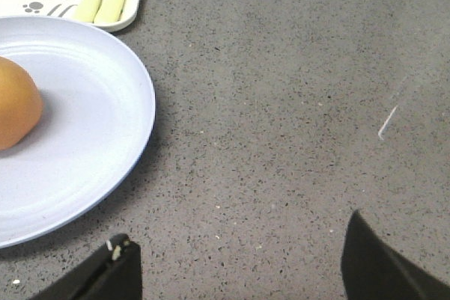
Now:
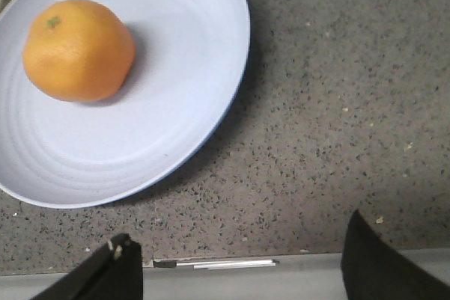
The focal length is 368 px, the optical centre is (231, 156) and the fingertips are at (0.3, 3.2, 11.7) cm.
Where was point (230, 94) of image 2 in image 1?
[122, 173]
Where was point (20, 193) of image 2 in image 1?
out of view
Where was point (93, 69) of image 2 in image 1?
out of view
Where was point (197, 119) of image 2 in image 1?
[85, 189]
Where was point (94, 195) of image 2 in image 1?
out of view
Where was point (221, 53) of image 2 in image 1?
[123, 137]
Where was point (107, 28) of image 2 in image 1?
[20, 89]
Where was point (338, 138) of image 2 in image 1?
[207, 230]
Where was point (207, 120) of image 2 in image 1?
[94, 191]
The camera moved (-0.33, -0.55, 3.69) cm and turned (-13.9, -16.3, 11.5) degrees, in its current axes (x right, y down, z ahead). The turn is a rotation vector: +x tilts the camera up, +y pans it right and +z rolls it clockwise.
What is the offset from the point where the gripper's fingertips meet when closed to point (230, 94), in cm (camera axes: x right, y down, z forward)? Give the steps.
In image 1: (122, 173)
Lens distortion: small
Corrected for the turn = (122, 173) rotated by (13.9, 16.3, -11.5) degrees = (225, 95)
Shift in x = 225 - 230 = -5 px, too small to triangulate
Depth by eye: about 22.8 cm
Right of the camera = (x - centre x) * depth / focal length = (230 - 231) * 22.8 / 368 = -0.1 cm
Down from the camera = (y - centre y) * depth / focal length = (94 - 156) * 22.8 / 368 = -3.8 cm
Offset = (right, down, depth) - fingertips = (-0.1, -3.8, 22.8) - (0.3, 3.2, 11.7) = (-0.4, -7.0, 11.1) cm
Between the fingers? no
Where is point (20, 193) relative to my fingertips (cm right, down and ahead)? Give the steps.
In image 1: out of view, so can't triangulate
Depth by eye: about 24.7 cm
Right of the camera: about -14.0 cm
Down from the camera: about 2.4 cm
Offset = (right, down, depth) - fingertips = (-14.0, 2.4, 24.7) - (0.3, 3.2, 11.7) = (-14.3, -0.8, 13.0) cm
Between the fingers? no
